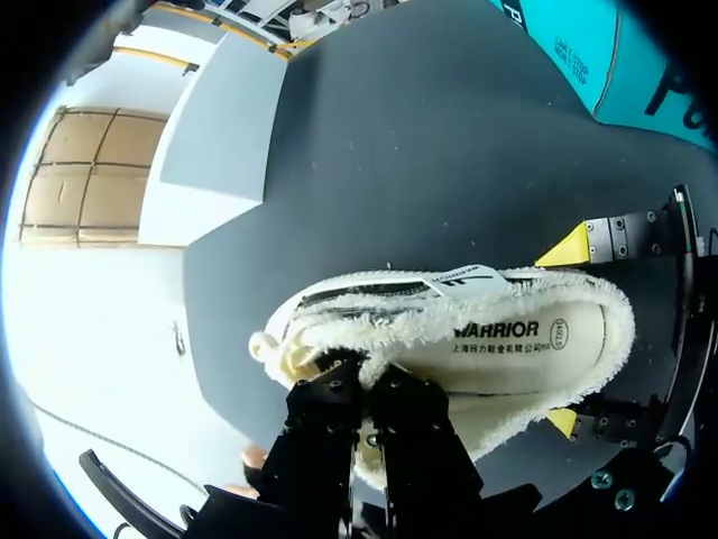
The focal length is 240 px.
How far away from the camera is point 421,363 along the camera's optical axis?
14.2cm

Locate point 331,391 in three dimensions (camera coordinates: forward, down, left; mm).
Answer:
(85, 44, 15)

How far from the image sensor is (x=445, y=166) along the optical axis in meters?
0.154

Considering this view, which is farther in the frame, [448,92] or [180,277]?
[180,277]

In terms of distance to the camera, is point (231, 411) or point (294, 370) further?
point (231, 411)

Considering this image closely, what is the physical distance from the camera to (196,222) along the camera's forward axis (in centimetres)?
29.9

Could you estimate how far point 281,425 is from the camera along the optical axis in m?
0.260

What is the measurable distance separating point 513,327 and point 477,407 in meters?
0.048

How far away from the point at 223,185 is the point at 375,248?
0.190m

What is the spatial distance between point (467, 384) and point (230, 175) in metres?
0.304

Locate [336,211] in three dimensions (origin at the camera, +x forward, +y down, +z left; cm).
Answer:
(20.5, -6.0, 3.0)

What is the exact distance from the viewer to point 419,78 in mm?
159

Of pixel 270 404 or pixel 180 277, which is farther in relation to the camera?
pixel 180 277

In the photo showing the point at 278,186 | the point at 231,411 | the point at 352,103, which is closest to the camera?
the point at 352,103

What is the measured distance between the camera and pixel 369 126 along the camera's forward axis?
187mm

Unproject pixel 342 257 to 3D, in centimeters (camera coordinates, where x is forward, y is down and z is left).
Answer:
(20.1, -1.8, 2.3)

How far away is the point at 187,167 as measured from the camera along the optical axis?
6.78 inches

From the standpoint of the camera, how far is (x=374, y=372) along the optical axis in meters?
0.096

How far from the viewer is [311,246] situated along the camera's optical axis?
0.221 meters

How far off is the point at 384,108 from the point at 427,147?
67 mm

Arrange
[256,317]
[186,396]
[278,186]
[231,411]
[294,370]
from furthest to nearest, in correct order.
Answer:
[186,396] → [231,411] → [256,317] → [278,186] → [294,370]

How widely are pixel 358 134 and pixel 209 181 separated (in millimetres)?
167

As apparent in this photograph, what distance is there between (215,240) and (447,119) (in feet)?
1.267
